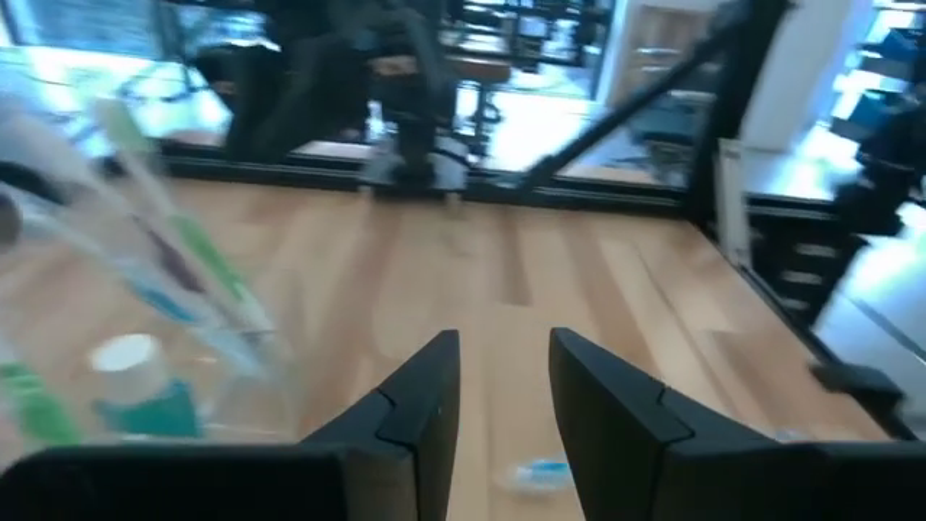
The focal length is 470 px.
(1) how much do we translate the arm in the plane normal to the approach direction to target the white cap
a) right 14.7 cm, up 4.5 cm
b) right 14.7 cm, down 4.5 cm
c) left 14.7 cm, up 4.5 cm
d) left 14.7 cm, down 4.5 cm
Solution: d) left 14.7 cm, down 4.5 cm
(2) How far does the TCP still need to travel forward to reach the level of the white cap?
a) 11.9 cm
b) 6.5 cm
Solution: b) 6.5 cm
